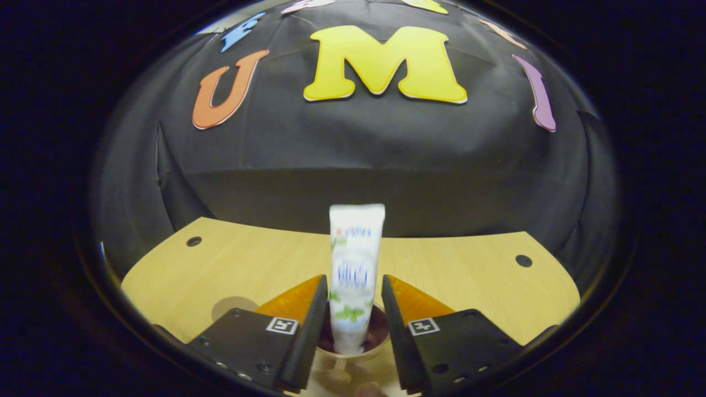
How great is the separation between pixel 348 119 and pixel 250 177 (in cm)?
31.1

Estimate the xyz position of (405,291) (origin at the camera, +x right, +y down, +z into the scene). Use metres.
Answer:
(0.038, 0.060, 0.111)

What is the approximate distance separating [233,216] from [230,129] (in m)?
0.326

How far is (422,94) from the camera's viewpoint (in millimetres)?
285

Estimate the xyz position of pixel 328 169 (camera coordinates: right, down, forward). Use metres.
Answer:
(-0.046, -0.117, 0.391)

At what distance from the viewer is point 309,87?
0.319 m

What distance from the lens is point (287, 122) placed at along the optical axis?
36.5 cm

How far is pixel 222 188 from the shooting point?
46.9 centimetres

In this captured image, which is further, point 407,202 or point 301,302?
point 407,202

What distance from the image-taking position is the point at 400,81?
0.274 metres

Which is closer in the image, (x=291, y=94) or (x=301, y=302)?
(x=301, y=302)

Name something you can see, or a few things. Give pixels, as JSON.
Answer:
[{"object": "cup", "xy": [376, 330]}, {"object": "tube", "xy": [356, 270]}]

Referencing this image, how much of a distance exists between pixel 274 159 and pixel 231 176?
16.5cm

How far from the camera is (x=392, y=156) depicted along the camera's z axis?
0.349m

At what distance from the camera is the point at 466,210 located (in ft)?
1.327

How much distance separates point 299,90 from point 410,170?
0.340m

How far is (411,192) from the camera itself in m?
0.395
